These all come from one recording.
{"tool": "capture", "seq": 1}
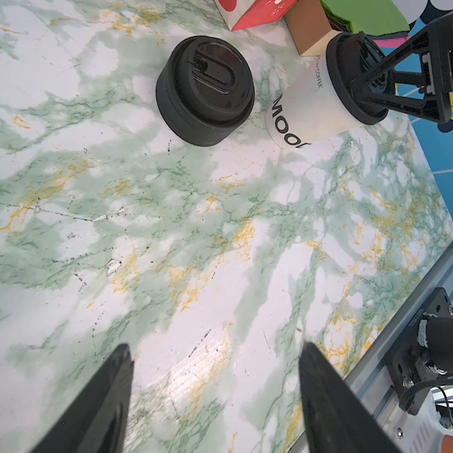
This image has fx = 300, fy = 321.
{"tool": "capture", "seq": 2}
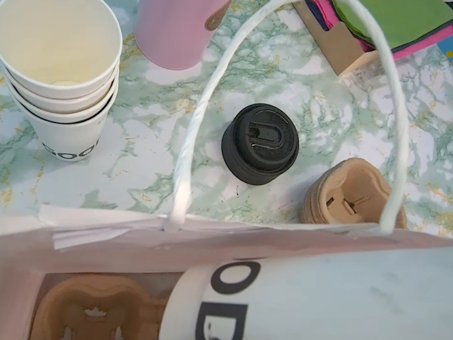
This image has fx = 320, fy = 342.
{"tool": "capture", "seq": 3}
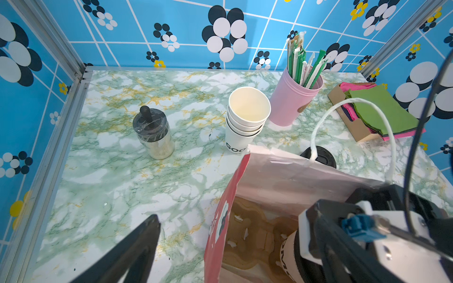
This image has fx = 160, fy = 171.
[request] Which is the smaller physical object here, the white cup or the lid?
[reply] The lid.
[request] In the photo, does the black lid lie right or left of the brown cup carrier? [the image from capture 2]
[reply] Right.
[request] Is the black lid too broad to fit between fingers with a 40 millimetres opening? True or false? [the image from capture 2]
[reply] True.
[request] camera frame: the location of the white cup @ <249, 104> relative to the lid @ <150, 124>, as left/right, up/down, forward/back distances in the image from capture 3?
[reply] Right 198 millimetres; up 44 millimetres; forward 56 millimetres.
